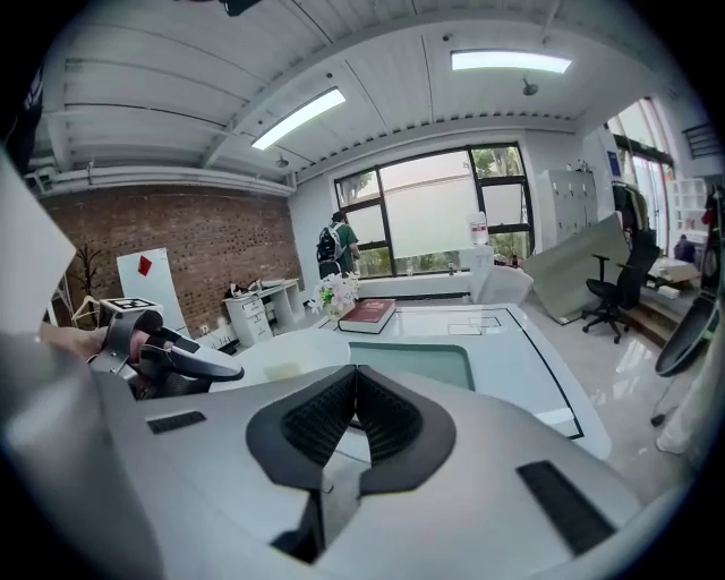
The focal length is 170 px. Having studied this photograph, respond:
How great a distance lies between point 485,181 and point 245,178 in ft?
13.228

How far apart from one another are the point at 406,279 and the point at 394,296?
0.387m

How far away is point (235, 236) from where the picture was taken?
248.4 cm

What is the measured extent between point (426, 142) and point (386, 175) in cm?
93.3

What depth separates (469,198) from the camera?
8.046 ft

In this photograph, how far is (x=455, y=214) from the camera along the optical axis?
2623mm

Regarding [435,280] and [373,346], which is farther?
[435,280]

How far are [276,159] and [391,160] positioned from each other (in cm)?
208.7

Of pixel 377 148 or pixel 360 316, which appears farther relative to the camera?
pixel 377 148

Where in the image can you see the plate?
(279, 356)

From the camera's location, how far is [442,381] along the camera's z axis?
304 millimetres

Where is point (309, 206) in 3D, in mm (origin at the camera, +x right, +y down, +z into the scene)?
(-1066, -1688, 3417)

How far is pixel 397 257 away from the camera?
3.244 metres

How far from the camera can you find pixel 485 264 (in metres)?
2.090

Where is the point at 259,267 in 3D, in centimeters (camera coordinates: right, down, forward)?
(-185.6, -31.9, 292.4)

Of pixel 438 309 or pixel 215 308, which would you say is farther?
pixel 215 308

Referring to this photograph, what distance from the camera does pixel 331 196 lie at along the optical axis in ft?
10.431

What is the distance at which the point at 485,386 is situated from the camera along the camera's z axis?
0.259 meters
